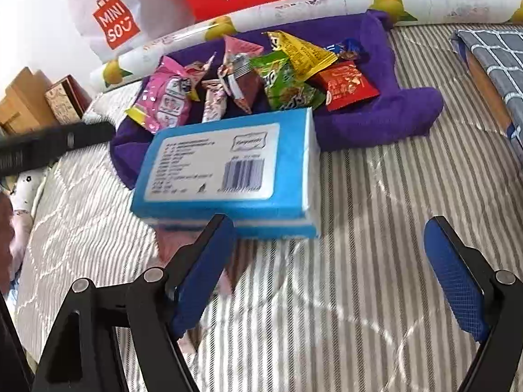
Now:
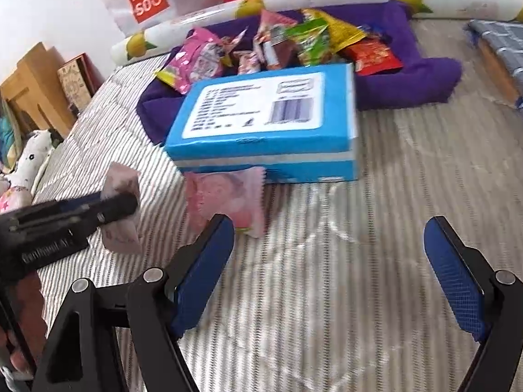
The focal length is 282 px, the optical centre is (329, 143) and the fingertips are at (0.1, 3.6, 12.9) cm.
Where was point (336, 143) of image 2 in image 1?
[289, 213]
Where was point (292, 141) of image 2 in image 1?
[244, 211]
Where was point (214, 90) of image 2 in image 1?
[172, 144]
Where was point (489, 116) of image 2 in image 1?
[475, 148]
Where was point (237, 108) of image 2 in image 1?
[191, 169]
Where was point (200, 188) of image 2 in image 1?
[167, 247]
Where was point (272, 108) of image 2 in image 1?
[225, 171]
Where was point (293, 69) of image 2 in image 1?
[250, 116]
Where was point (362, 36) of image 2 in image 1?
[334, 59]
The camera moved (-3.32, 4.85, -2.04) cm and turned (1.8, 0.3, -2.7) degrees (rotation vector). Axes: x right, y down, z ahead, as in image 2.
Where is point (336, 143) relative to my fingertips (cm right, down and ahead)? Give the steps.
In image 1: (289, 213)
Lens distortion: small
Without the rotation = (289, 213) rotated by (-1.8, -0.3, 2.7) degrees = (284, 221)
Parallax in y = 221 - 143 = 78 px
Pixels from centre = 221 - 143 = 78 px
Depth = (focal length * move down - pixels from centre * move ahead) / parallax = (282 * 4.85 - 78 * (-2.04)) / 78 = (1367.7 - (-159.12)) / 78 = 1526.82 / 78 = 19.6 cm
Right of the camera = (x - centre x) * depth / focal length = (336 - 329) * 19.6 / 282 = 0.5 cm
Down from the camera = (y - centre y) * depth / focal length = (143 - 143) * 19.6 / 282 = 0.0 cm
Offset = (right, down, depth) - fingertips = (0.5, 0.0, 19.6) - (0.1, 3.6, 12.9) = (0.4, -3.6, 6.7) cm
Between the fingers? no
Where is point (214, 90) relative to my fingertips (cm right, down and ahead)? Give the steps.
In image 1: (172, 144)
Lens distortion: too large to triangulate
Estimated depth ≈ 23.5 cm
Right of the camera ≈ -10.4 cm
Down from the camera ≈ -4.8 cm
Offset = (right, down, depth) - fingertips = (-10.4, -4.8, 23.5) - (0.1, 3.6, 12.9) = (-10.5, -8.4, 10.6) cm
Between the fingers? no
